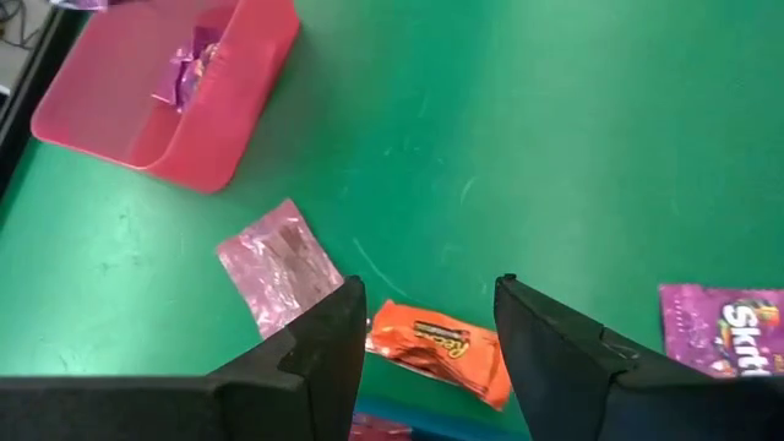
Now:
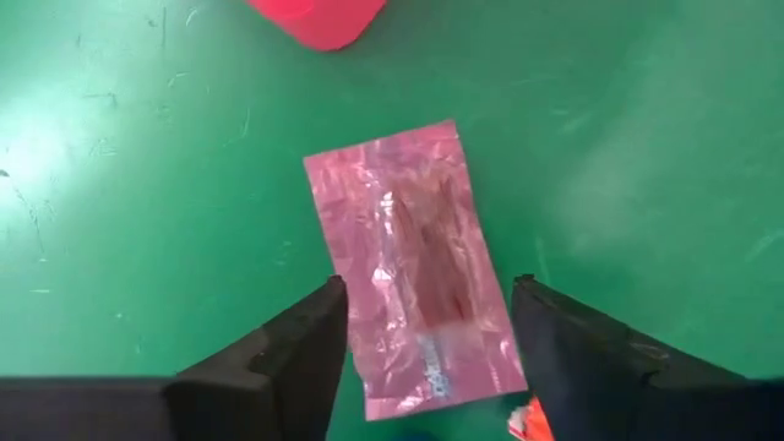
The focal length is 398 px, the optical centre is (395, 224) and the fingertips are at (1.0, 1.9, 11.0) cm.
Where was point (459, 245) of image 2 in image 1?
[309, 259]
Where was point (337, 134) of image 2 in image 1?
[231, 230]
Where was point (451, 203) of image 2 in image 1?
[299, 240]
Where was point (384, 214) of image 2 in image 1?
[264, 260]
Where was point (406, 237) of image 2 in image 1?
[279, 266]
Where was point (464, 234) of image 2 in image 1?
[310, 252]
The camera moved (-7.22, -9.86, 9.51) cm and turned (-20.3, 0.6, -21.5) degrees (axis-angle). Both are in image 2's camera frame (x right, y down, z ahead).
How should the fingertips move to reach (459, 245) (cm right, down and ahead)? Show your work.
Match in image 1: (309, 259)
Lens distortion: small
Without the rotation = (309, 259) rotated by (20.3, -0.6, 21.5) degrees = (321, 81)
Shift in y = 81 - 245 = -164 px
Pixels from centre = 81 - 224 = -143 px
Depth = (focal length * move down - pixels from centre * move ahead) / shift = (398 * (-9.86) - (-143) * 9.51) / (-164) = (-3924.28 - (-1359.93)) / (-164) = -2564.35 / (-164) = 15.6 cm
Right of the camera = (x - centre x) * depth / focal length = (459 - 395) * 15.6 / 398 = 2.5 cm
Down from the camera = (y - centre y) * depth / focal length = (245 - 224) * 15.6 / 398 = 0.8 cm
Offset = (right, down, depth) - fingertips = (2.5, 0.8, 15.6) - (1.0, 1.9, 11.0) = (1.5, -1.1, 4.6) cm
If I closed now, would that point be between the fingertips? no
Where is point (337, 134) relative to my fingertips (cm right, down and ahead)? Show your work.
Match in image 1: (231, 230)
Lens distortion: small
Without the rotation = (231, 230) rotated by (20.3, -0.6, 21.5) degrees = (249, 17)
Shift in y = 17 - 134 = -117 px
Pixels from centre = 17 - 224 = -207 px
Depth = (focal length * move down - pixels from centre * move ahead) / shift = (398 * (-9.86) - (-207) * 9.51) / (-117) = (-3924.28 - (-1968.57)) / (-117) = -1955.71 / (-117) = 16.7 cm
Right of the camera = (x - centre x) * depth / focal length = (337 - 395) * 16.7 / 398 = -2.4 cm
Down from the camera = (y - centre y) * depth / focal length = (134 - 224) * 16.7 / 398 = -3.8 cm
Offset = (right, down, depth) - fingertips = (-2.4, -3.8, 16.7) - (1.0, 1.9, 11.0) = (-3.4, -5.7, 5.7) cm
If I closed now, would that point be between the fingertips? no
